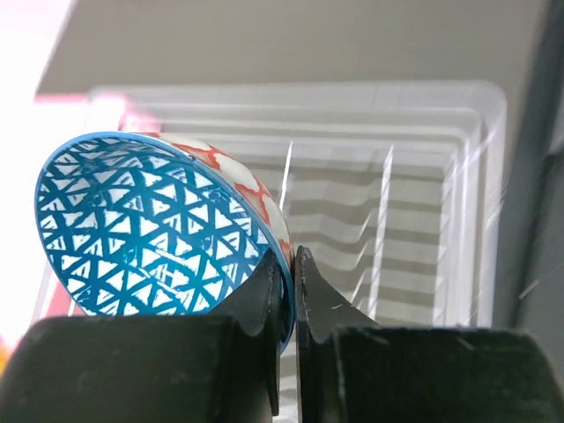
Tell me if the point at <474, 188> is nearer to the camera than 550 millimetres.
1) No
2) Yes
2
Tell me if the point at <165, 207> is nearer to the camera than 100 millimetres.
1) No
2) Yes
1
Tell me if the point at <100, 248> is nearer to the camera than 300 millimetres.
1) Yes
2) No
1
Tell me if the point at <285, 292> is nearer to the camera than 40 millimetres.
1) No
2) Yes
1
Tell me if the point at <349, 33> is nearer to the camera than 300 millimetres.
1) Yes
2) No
2
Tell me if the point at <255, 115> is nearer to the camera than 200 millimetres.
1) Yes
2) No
2
